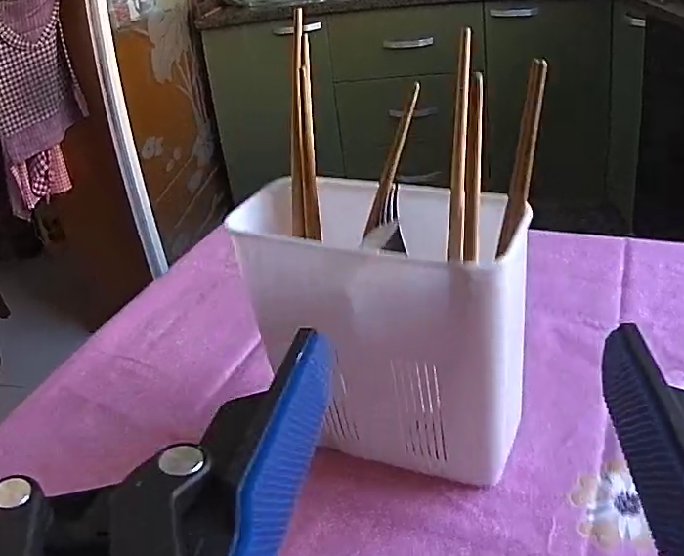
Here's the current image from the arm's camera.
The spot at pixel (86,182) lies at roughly 56.6 inches from the camera.
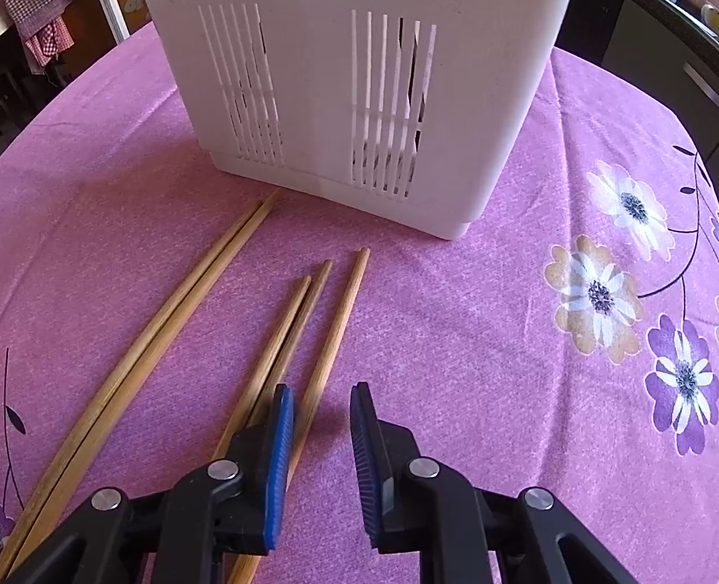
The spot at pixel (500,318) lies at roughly 5.9 inches from the camera.
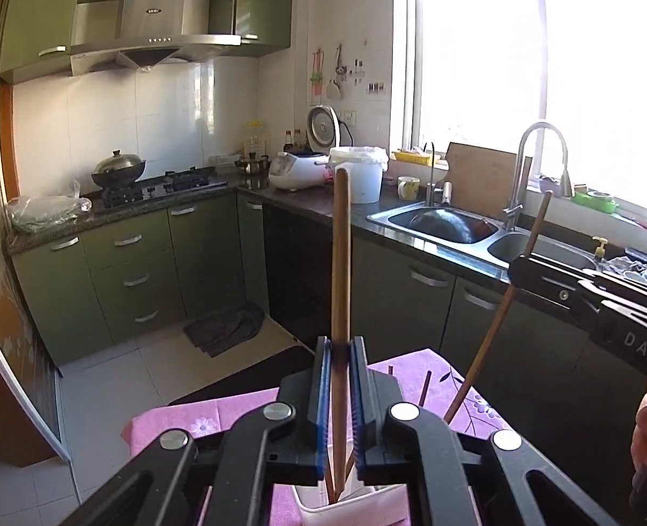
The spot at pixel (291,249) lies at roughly 56.8 inches from the camera.
